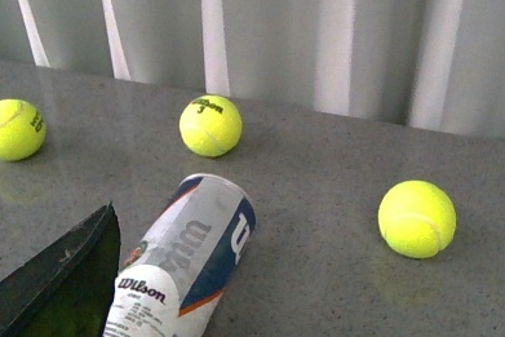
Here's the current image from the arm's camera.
To line the gripper up with the can located at (175,302), it needs to move 8.1 cm left.
In the wrist camera frame, the gripper points at the can located at (175,302) by going down.
